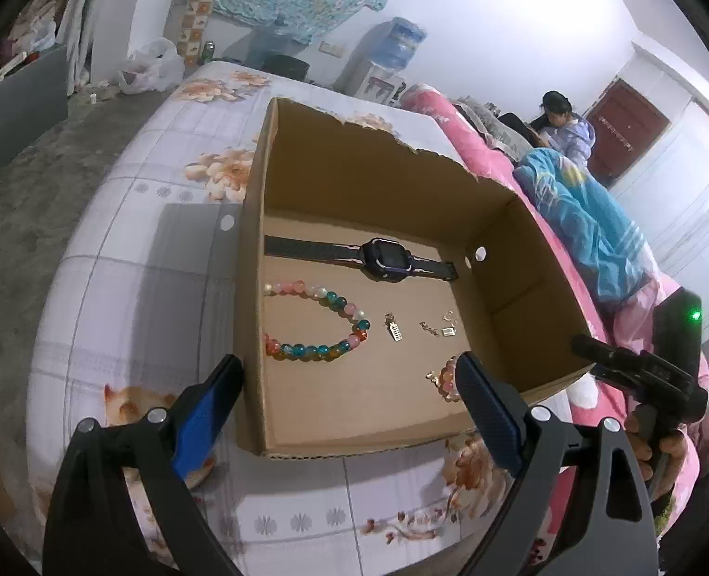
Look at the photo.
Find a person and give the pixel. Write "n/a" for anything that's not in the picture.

(563,124)

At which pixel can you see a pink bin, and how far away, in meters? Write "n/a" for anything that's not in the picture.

n/a

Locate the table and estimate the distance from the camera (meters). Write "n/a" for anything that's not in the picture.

(131,272), 0.17 meters

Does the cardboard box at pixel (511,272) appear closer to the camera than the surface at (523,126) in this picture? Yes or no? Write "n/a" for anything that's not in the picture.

yes

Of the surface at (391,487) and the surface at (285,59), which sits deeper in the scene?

the surface at (285,59)

